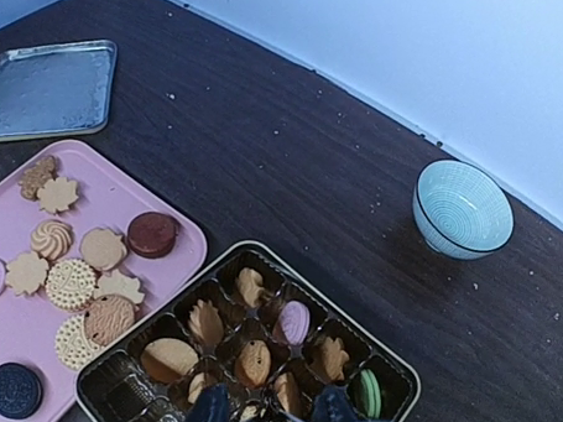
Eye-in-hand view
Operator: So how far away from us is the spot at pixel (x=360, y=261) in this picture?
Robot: It's about 398 mm away.
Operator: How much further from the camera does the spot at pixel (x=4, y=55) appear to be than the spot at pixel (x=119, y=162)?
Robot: by 66 mm
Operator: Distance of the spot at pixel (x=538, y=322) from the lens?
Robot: Approximately 383 mm.
